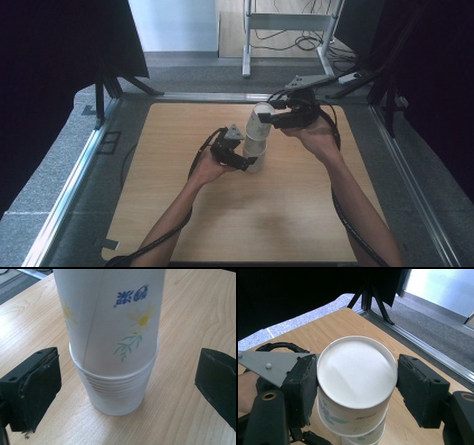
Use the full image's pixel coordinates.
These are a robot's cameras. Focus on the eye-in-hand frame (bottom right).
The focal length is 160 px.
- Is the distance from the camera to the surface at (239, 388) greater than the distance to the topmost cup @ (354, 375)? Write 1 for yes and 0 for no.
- 1
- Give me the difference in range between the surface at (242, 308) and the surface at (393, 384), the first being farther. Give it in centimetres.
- 97.5 centimetres
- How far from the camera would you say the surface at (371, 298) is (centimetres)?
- 169.6 centimetres
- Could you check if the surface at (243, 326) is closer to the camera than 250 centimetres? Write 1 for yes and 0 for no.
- 1
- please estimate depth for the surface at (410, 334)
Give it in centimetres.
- 153.1 centimetres
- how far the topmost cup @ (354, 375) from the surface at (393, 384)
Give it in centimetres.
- 2.3 centimetres
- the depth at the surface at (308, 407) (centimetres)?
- 7.7 centimetres
